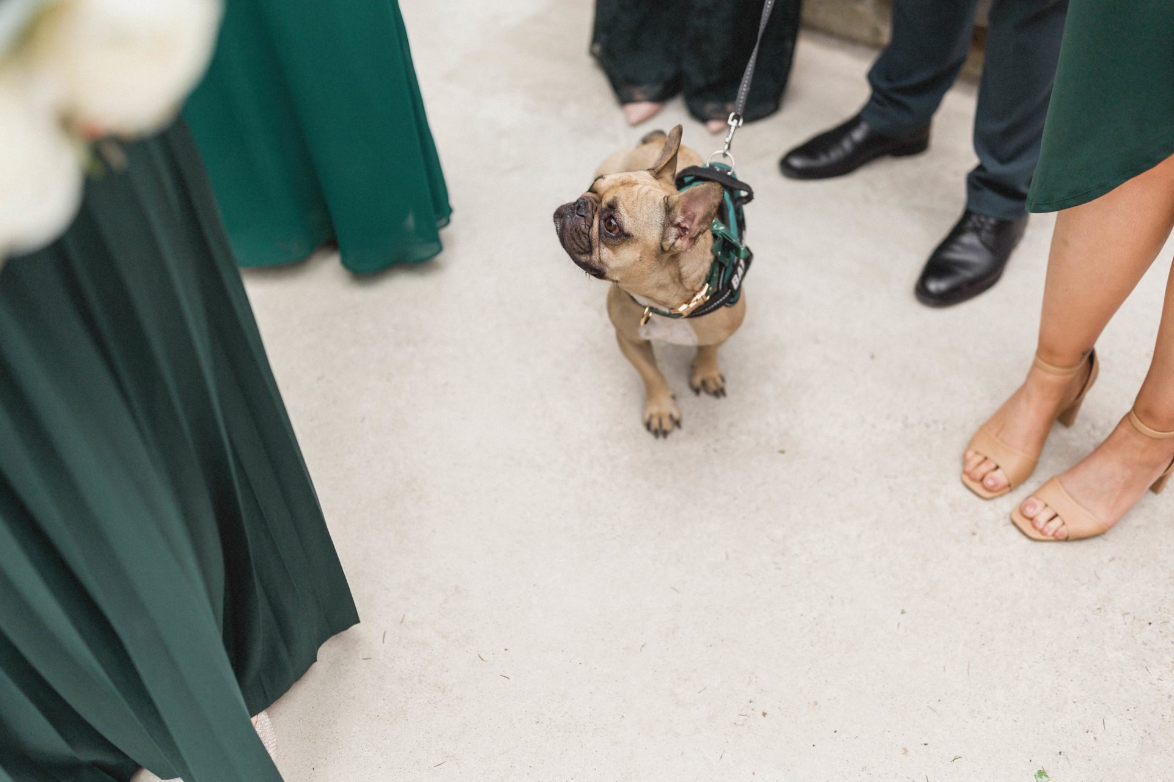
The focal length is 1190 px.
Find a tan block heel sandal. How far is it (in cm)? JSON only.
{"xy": [1014, 456], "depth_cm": 159.9}
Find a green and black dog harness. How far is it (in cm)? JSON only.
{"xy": [722, 247], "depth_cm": 149.3}
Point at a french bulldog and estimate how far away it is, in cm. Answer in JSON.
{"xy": [653, 264], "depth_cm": 140.7}
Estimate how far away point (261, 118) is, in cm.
171.1
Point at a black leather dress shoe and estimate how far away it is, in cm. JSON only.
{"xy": [848, 150], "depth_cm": 204.4}
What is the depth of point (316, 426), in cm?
173.3
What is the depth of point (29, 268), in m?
0.925
